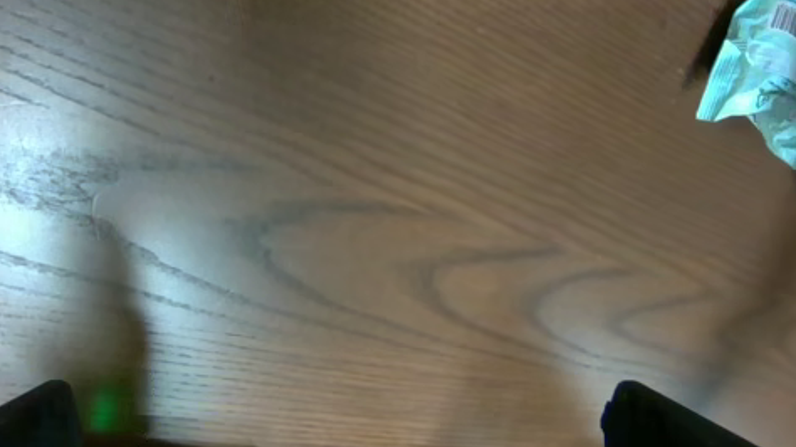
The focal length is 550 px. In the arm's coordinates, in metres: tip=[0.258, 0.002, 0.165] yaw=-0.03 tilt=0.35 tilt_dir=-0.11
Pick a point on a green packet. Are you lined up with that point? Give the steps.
Green packet: at (775, 79)
Going straight down, the gripper lands at: (198, 122)
Error right in the picture ≈ 0.311 m
Error up in the picture ≈ 0.007 m
Picture right, in the arm's axes = (cos(yaw), sin(yaw)) = (cos(-0.03), sin(-0.03)) = (1.000, -0.030)
Picture up, in the arm's axes = (-sin(yaw), cos(yaw)) = (0.030, 1.000)
Move = error right * picture right + error up * picture up = 0.311 * (1.000, -0.030) + 0.007 * (0.030, 1.000) = (0.311, -0.002) m
Goal = tip + move = (0.258, 0.002) + (0.311, -0.002) = (0.569, 0.000) m
Length of the move = sqrt(0.311^2 + (-0.002)^2) = 0.311 m
Lined up (within 0.02 m)? 0.311 >= 0.02, so no
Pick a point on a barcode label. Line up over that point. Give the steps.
Barcode label: at (790, 21)
Going straight down, the gripper lands at: (198, 122)
Error right in the picture ≈ 0.319 m
Error up in the picture ≈ 0.037 m
Picture right, in the arm's axes = (cos(yaw), sin(yaw)) = (cos(-0.03), sin(-0.03)) = (1.000, -0.030)
Picture up, in the arm's axes = (-sin(yaw), cos(yaw)) = (0.030, 1.000)
Move = error right * picture right + error up * picture up = 0.319 * (1.000, -0.030) + 0.037 * (0.030, 1.000) = (0.320, 0.027) m
Goal = tip + move = (0.258, 0.002) + (0.320, 0.027) = (0.578, 0.029) m
Length of the move = sqrt(0.320^2 + 0.027^2) = 0.321 m
Lined up already (within 0.02 m)? 0.321 >= 0.02, so no
